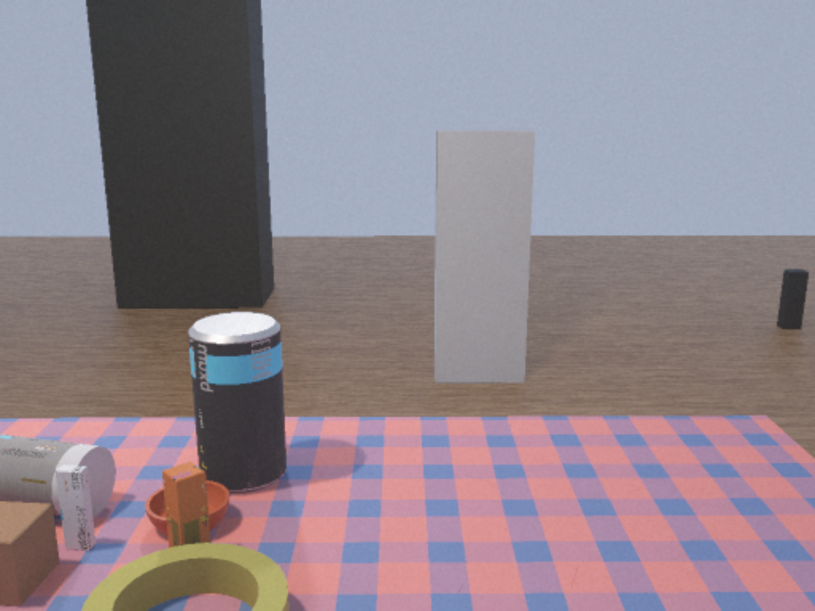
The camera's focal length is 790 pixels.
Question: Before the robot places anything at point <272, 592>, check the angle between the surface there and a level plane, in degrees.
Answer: 0

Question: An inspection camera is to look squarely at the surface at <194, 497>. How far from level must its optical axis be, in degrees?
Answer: 0

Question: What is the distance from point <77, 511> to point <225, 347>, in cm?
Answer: 14

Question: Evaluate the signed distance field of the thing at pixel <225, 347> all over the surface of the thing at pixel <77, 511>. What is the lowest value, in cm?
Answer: 9

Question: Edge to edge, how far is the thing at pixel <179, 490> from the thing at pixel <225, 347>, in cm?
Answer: 7

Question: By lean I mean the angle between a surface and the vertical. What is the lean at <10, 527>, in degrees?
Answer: 89

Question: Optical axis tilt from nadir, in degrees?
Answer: 75

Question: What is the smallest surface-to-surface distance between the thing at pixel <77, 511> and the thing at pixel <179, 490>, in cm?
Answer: 6

